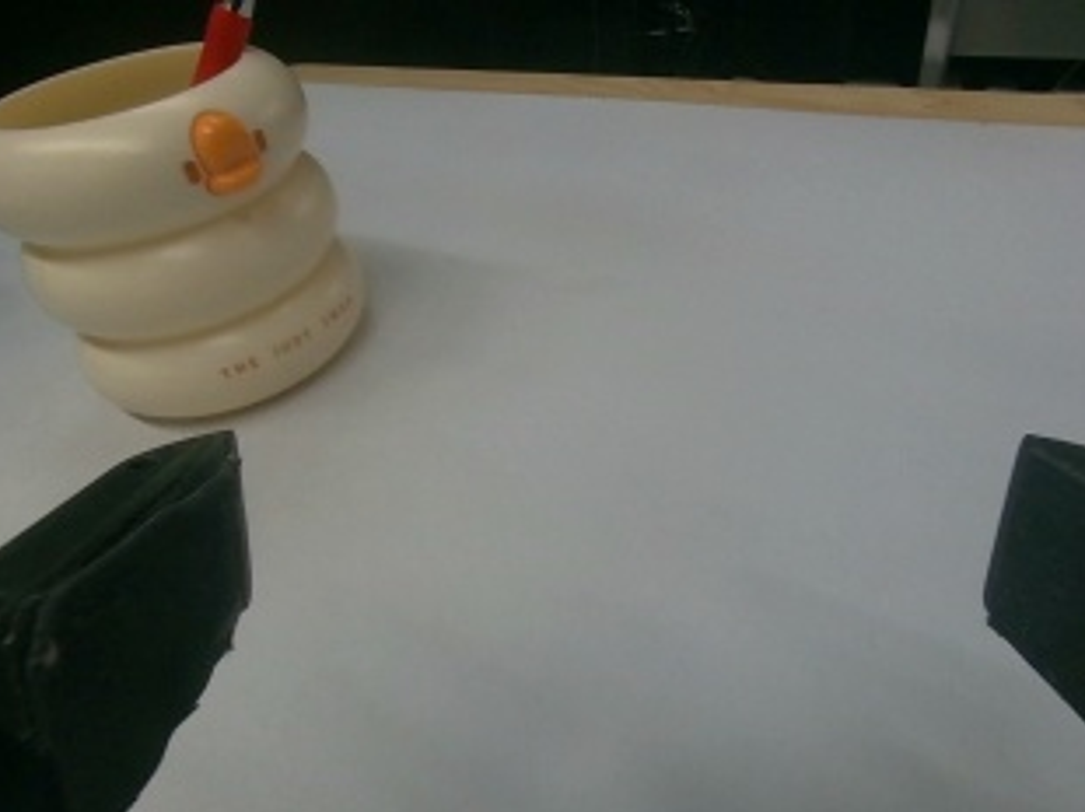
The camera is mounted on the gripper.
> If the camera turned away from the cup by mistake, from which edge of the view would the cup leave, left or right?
Left.
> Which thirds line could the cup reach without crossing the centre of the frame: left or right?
Left.
